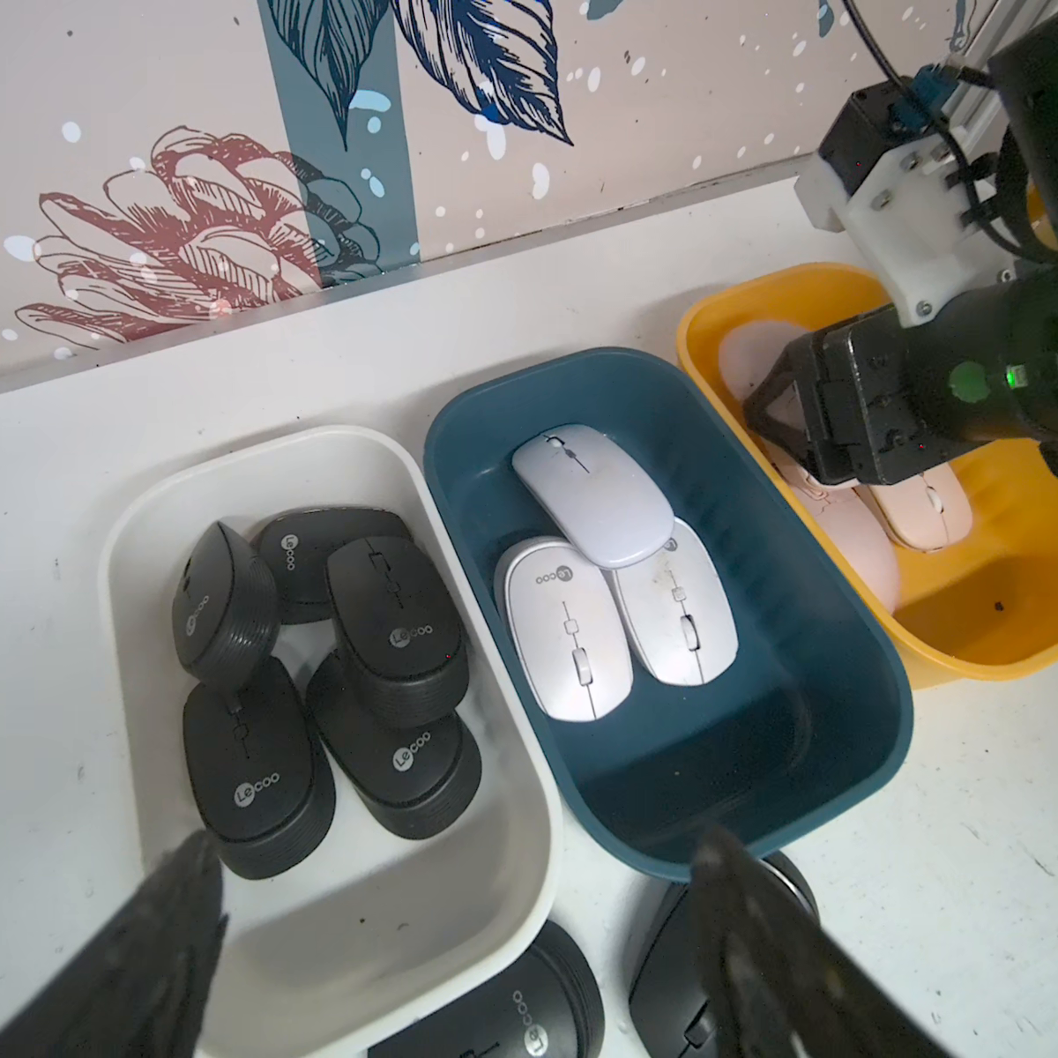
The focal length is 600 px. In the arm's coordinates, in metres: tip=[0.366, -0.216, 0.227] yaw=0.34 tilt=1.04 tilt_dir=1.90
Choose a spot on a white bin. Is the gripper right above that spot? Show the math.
White bin: at (391, 916)
Spot straight below the gripper: (447, 897)
Error right in the picture: about -0.026 m
Error up in the picture: about -0.007 m
Picture right, in the arm's axes = (cos(yaw), sin(yaw)) = (cos(0.34), sin(0.34)) = (0.943, 0.333)
Picture up, in the arm's axes = (-sin(yaw), cos(yaw)) = (-0.333, 0.943)
Move = error right * picture right + error up * picture up = -0.026 * (0.943, 0.333) + (-0.007) * (-0.333, 0.943) = (-0.022, -0.015) m
Target = tip + move = (0.366, -0.216) + (-0.022, -0.015) = (0.344, -0.231) m
Distance to move = sqrt((-0.022)^2 + (-0.015)^2) = 0.027 m
Lined up (within 0.02 m)? 0.027 >= 0.02, so no
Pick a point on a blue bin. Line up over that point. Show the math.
Blue bin: at (802, 733)
Spot straight below the gripper: (447, 897)
Error right in the picture: about 0.182 m
Error up in the picture: about 0.068 m
Picture right, in the arm's axes = (cos(yaw), sin(yaw)) = (cos(0.34), sin(0.34)) = (0.943, 0.333)
Picture up, in the arm's axes = (-sin(yaw), cos(yaw)) = (-0.333, 0.943)
Move = error right * picture right + error up * picture up = 0.182 * (0.943, 0.333) + 0.068 * (-0.333, 0.943) = (0.149, 0.125) m
Target = tip + move = (0.366, -0.216) + (0.149, 0.125) = (0.515, -0.091) m
Distance to move = sqrt(0.149^2 + 0.125^2) = 0.194 m
Lined up already (within 0.02 m)? 0.194 >= 0.02, so no
